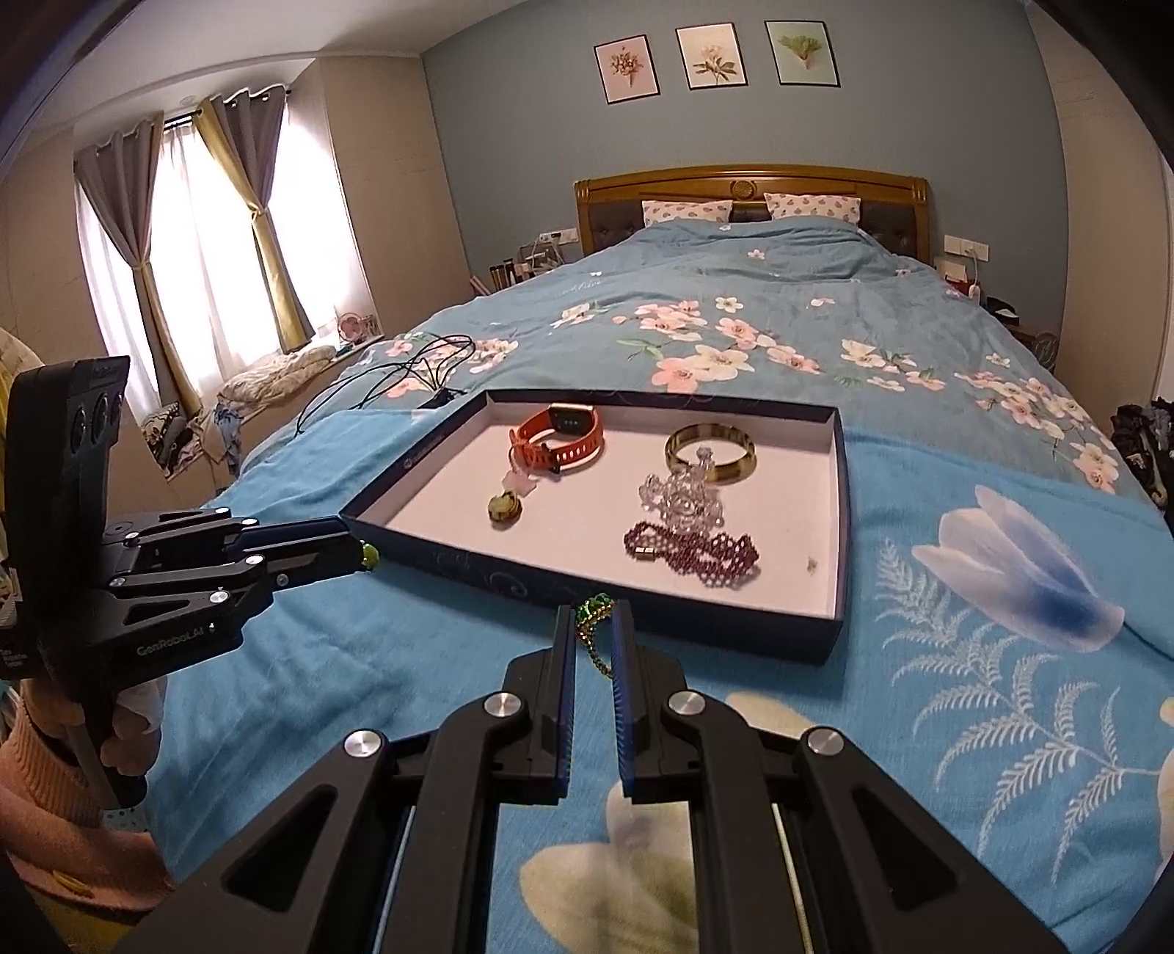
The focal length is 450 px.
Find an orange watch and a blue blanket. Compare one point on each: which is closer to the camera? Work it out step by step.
Orange watch: pixel (580, 422), depth ≈ 34.1 cm
Blue blanket: pixel (955, 597), depth ≈ 16.9 cm
Depths: 16.9 < 34.1
Closer to the camera: blue blanket
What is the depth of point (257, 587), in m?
0.127
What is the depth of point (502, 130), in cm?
193.1
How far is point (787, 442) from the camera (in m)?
0.296
